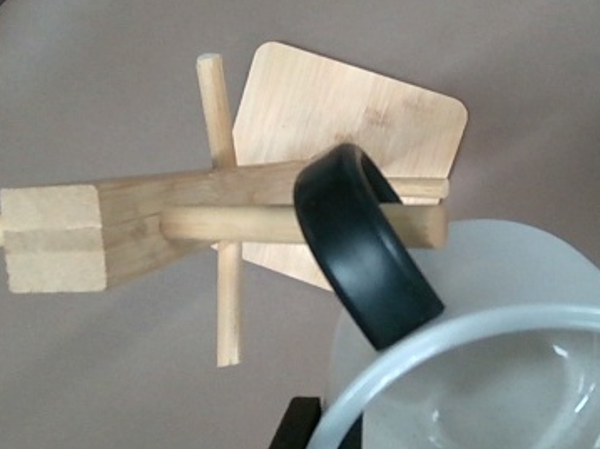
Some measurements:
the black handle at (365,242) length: 39 mm
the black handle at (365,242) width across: 16 mm
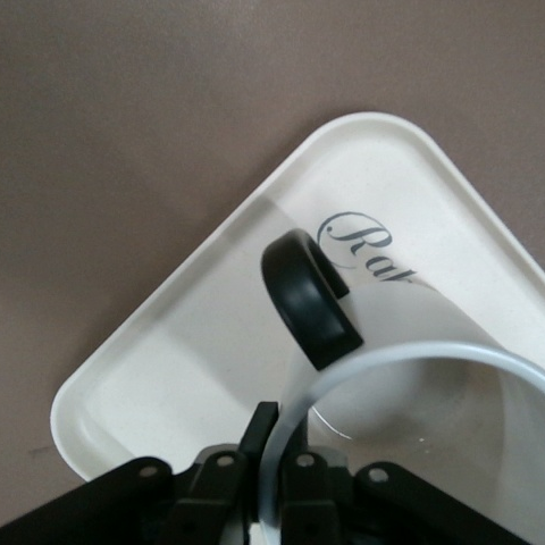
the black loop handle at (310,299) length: 38 mm
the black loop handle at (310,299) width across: 16 mm
